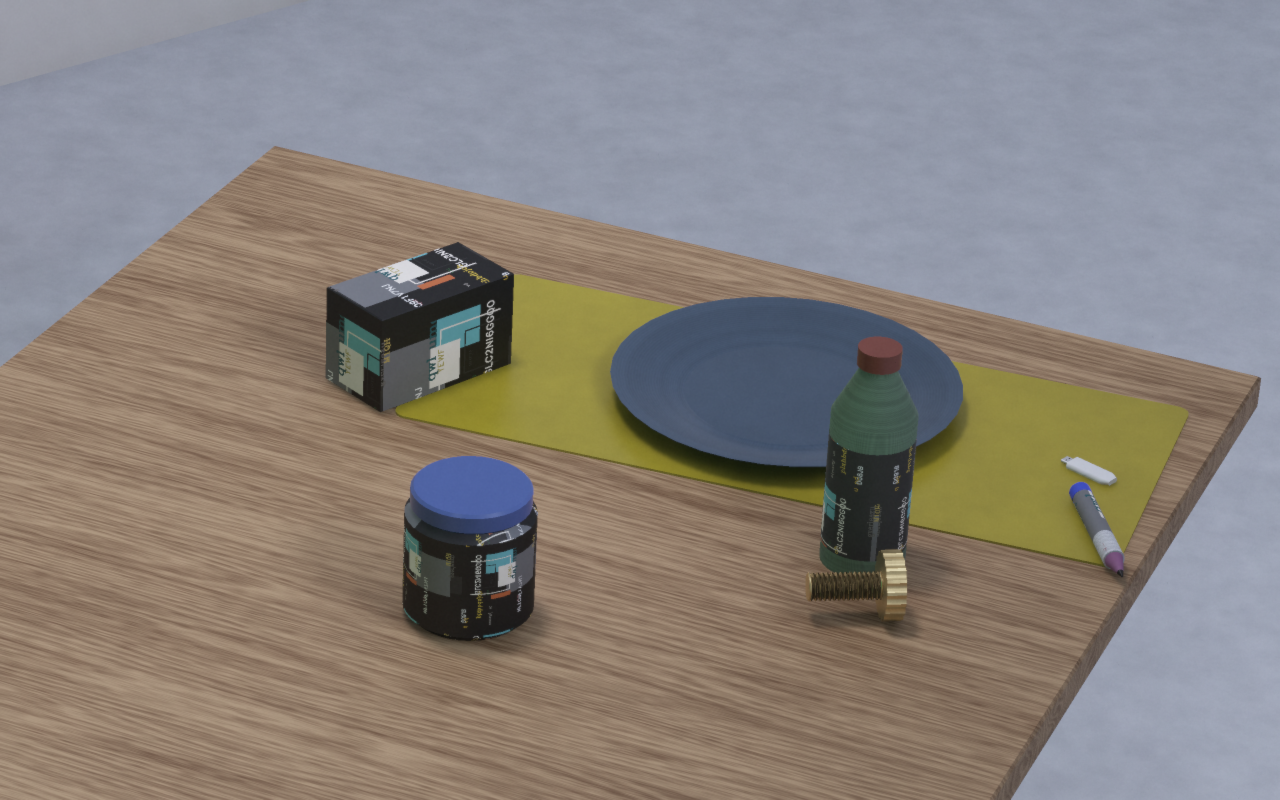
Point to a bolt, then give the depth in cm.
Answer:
[866, 585], 269.8 cm

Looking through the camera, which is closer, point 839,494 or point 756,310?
point 839,494

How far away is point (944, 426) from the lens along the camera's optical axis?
2.911 m

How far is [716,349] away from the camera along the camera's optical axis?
302.3 cm

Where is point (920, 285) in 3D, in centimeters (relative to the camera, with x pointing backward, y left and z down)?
(-502.6, -35.0, -14.3)

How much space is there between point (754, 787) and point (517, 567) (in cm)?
23.3

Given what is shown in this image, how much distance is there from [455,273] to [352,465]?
0.601 feet

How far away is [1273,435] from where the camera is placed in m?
4.731

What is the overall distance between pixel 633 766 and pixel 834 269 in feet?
8.369

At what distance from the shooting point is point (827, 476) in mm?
2743

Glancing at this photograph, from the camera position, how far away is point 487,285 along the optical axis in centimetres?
294.8

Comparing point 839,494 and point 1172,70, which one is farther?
point 1172,70

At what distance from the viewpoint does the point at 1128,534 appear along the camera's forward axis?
282.4 centimetres

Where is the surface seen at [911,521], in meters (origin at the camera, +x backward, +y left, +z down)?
(-2.825, -0.190, 0.085)

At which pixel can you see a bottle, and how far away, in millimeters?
(869, 462), 2712 millimeters

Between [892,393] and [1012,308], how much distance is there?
230.1 centimetres

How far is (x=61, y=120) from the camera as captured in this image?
5.326m

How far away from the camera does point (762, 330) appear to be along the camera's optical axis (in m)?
3.046

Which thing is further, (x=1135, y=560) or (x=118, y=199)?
(x=118, y=199)
